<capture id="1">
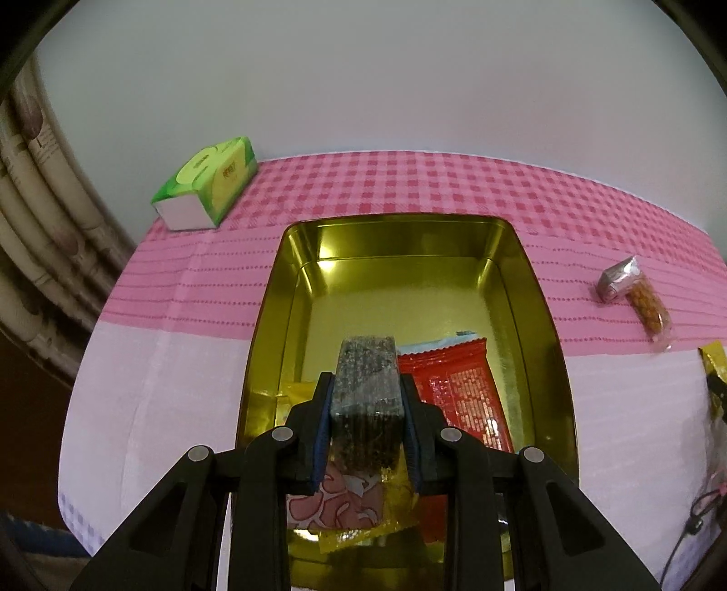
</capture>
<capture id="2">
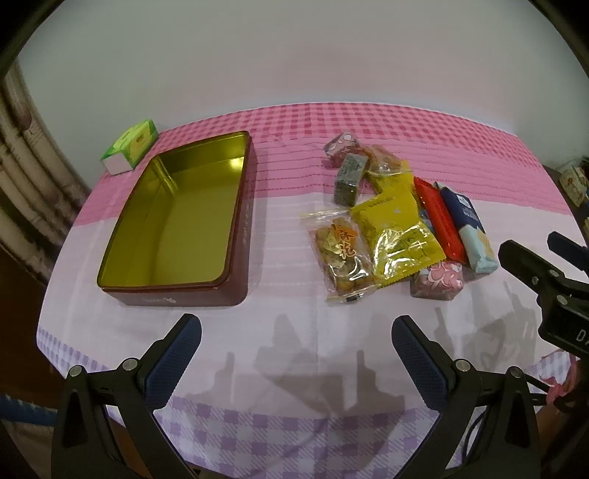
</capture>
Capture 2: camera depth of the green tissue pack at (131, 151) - 37 centimetres
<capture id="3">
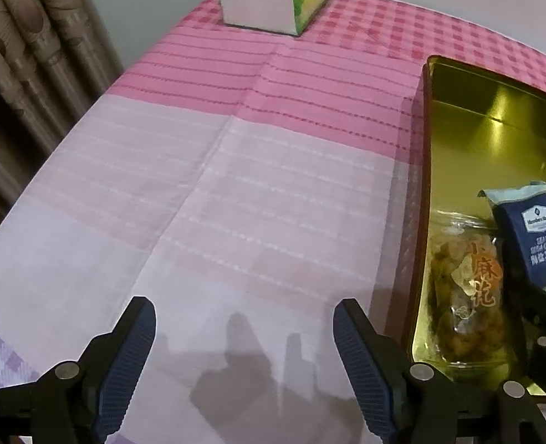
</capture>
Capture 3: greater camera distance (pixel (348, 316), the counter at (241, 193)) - the counter at (241, 193)
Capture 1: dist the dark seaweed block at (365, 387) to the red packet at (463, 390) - 7 centimetres
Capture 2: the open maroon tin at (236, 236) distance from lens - 19 centimetres
